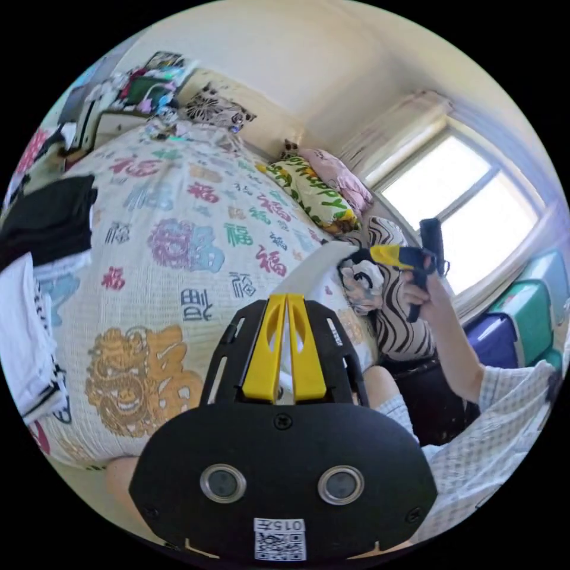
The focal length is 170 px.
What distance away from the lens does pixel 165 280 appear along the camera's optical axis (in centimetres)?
32.7

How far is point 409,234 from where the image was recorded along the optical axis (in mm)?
1416

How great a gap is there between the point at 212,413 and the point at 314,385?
0.042 meters

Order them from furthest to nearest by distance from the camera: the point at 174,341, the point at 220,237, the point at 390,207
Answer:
the point at 390,207
the point at 220,237
the point at 174,341

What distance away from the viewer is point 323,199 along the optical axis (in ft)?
4.406

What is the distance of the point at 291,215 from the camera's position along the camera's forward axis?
1.099 metres

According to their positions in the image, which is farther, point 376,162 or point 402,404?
point 376,162

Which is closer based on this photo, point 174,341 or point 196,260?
point 174,341

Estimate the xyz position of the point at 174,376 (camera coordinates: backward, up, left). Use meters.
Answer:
(-0.246, -0.160, 0.216)

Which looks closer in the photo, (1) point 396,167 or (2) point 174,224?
(2) point 174,224

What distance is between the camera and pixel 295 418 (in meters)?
0.047

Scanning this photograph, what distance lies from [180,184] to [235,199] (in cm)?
28.0

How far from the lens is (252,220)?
2.308ft

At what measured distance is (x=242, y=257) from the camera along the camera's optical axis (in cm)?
54.2

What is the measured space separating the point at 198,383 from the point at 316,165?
198.8cm

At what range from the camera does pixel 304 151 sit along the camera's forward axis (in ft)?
5.276

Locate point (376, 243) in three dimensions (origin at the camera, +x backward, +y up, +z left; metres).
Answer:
(-1.198, 0.381, -0.698)

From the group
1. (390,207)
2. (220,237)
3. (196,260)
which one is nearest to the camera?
(196,260)

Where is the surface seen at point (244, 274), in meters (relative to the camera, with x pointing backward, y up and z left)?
(-0.512, 0.053, 0.138)

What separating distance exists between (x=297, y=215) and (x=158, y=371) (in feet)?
4.043

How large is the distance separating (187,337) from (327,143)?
2906mm

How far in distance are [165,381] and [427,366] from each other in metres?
1.153

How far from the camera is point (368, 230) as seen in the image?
1339mm
